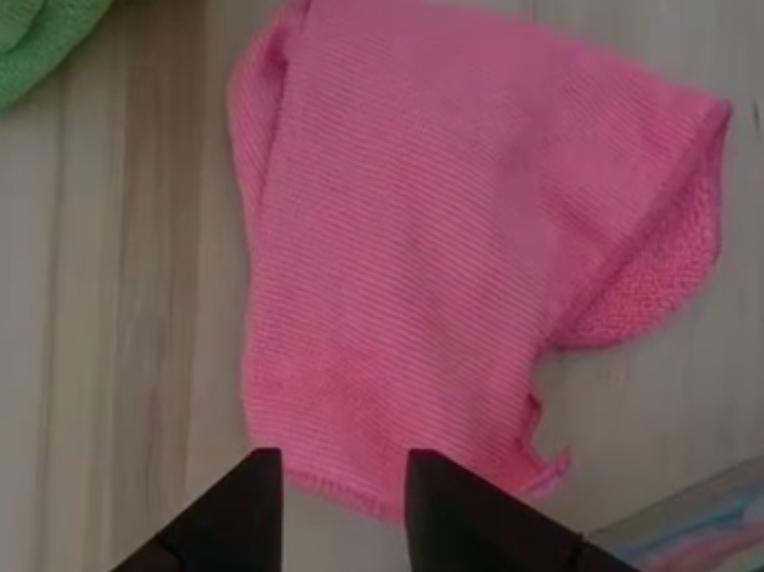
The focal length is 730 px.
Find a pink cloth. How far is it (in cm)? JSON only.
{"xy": [476, 168], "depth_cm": 22.3}
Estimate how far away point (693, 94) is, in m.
0.24
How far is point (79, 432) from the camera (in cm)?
25.1
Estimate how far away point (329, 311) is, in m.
0.22
